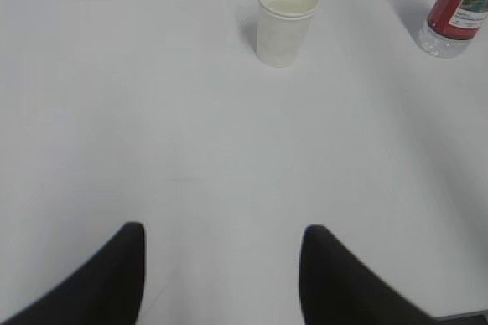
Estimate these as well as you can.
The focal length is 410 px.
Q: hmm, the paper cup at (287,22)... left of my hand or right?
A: Confirmed: right.
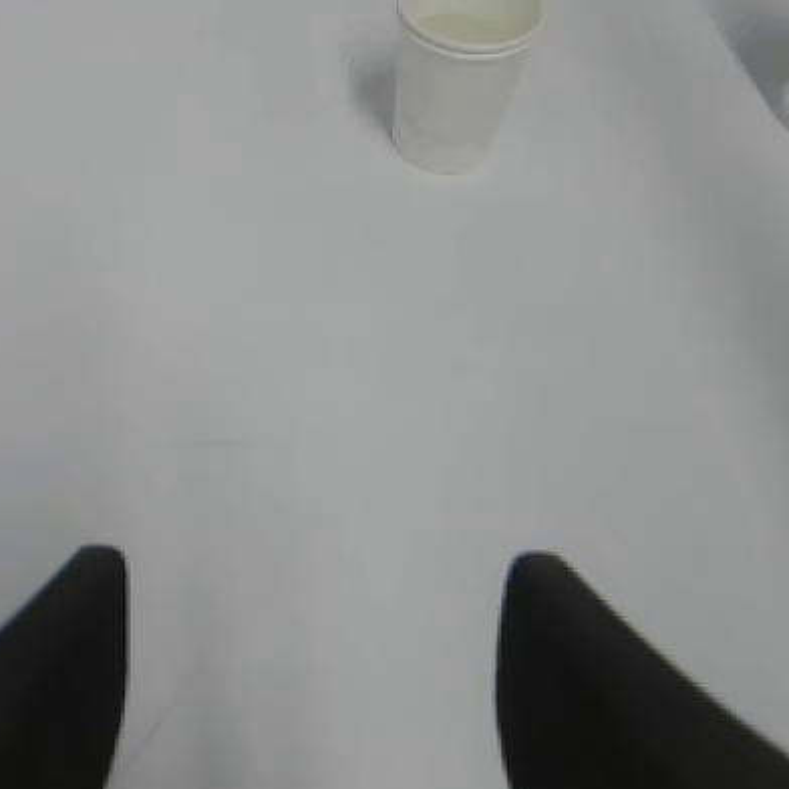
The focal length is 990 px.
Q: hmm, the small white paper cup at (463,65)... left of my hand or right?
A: Confirmed: right.
